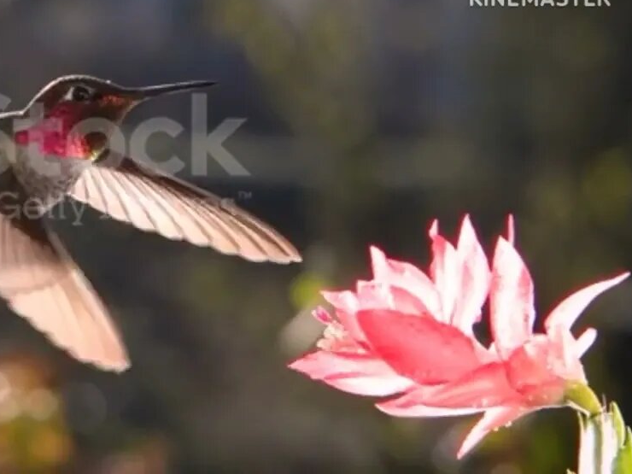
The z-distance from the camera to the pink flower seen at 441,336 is 33 cm.
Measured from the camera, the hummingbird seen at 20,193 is 38 cm away.
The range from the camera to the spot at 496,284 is 34 cm.
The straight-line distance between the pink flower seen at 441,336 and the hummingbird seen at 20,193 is 10 cm.
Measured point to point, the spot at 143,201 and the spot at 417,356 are 10 cm apart.
